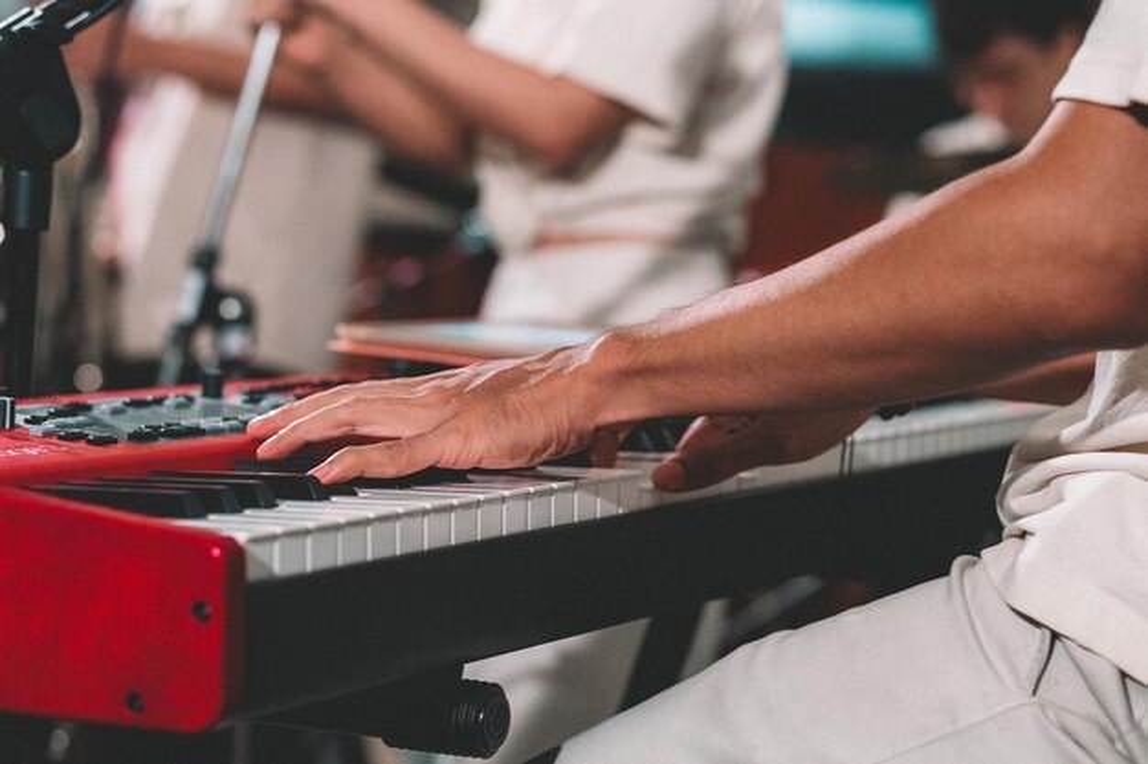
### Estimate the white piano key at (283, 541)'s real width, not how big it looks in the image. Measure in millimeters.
19 millimeters

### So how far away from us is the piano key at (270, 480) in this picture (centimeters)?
110.7 centimeters

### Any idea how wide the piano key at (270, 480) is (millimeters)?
11 millimeters

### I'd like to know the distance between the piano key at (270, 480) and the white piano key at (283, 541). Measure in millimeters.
82 millimeters

